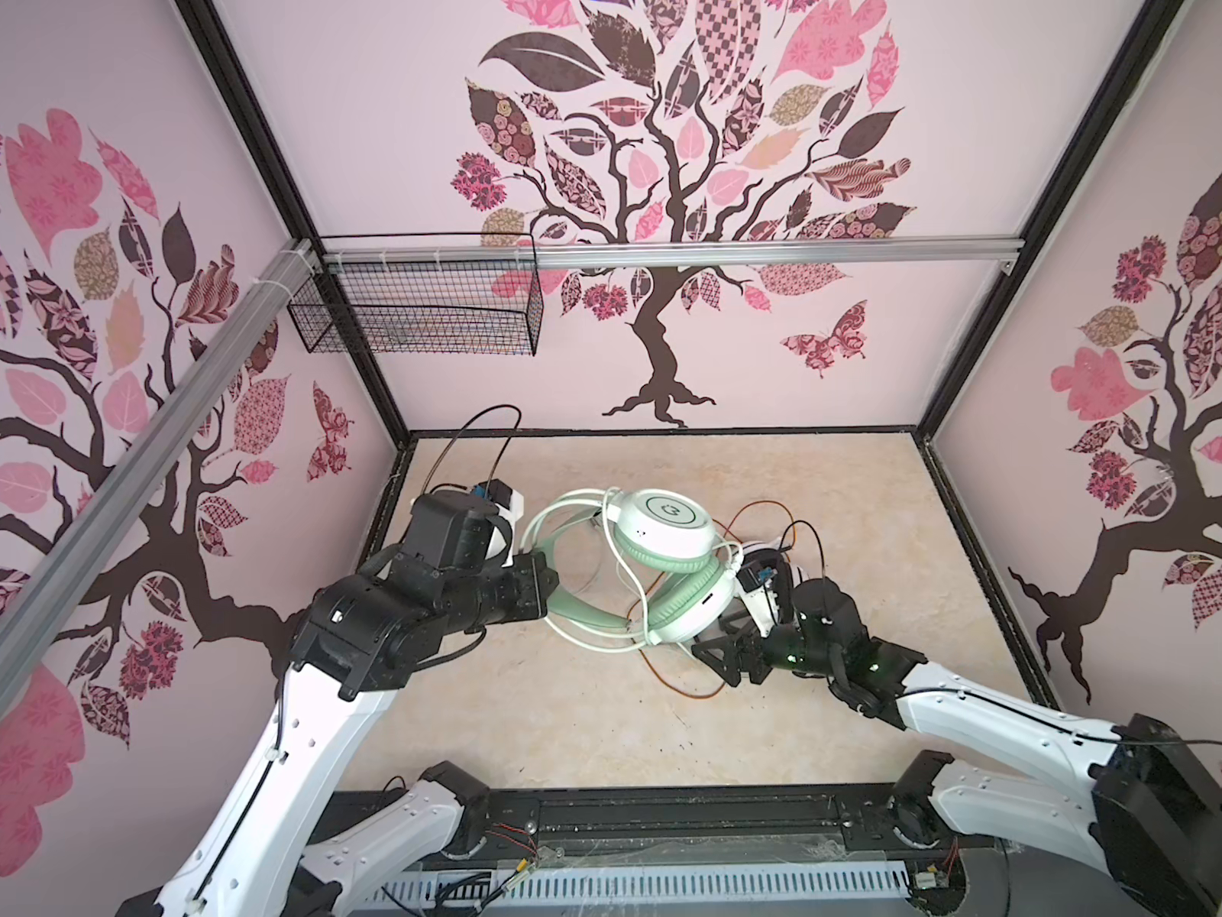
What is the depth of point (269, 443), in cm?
83.8
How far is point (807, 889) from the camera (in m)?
0.71
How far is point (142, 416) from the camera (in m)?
0.62
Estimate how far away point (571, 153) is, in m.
0.83
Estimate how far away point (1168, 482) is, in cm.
71.2
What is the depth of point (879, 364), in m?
1.18
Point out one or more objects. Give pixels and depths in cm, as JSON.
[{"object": "black base rail", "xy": [725, 827], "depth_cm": 76.8}, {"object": "black wire basket", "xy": [478, 309], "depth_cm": 80.7}]
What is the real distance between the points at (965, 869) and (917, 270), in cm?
93.9
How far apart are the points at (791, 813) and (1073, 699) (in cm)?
50.6
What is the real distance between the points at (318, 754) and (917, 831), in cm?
66.5
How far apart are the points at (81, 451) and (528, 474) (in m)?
0.70
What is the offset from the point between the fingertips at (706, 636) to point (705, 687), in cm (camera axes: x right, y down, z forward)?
0.8, 10.3, 7.8
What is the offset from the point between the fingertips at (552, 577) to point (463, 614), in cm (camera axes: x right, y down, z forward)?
-5.0, 0.4, -17.1
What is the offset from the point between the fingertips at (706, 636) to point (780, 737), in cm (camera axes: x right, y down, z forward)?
11.6, 16.1, 3.2
